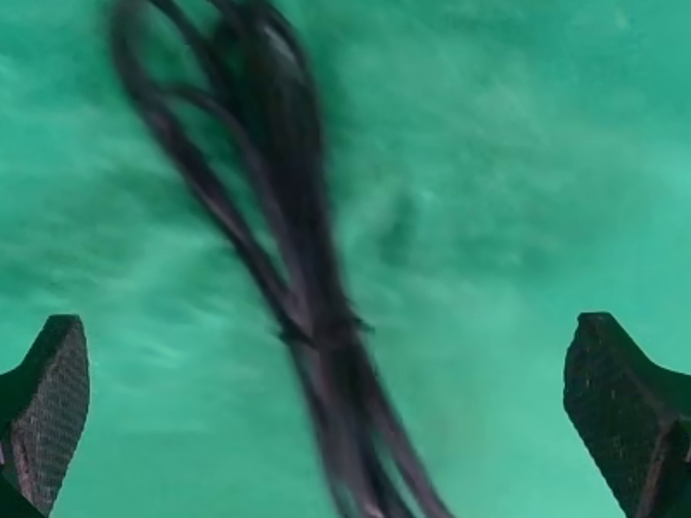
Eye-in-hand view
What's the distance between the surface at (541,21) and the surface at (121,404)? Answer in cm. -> 13.8 centimeters
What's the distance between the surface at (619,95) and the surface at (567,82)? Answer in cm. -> 1.5 centimeters
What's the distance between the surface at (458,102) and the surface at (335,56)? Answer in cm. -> 3.2 centimeters
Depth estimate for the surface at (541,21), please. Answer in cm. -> 18.5 centimeters
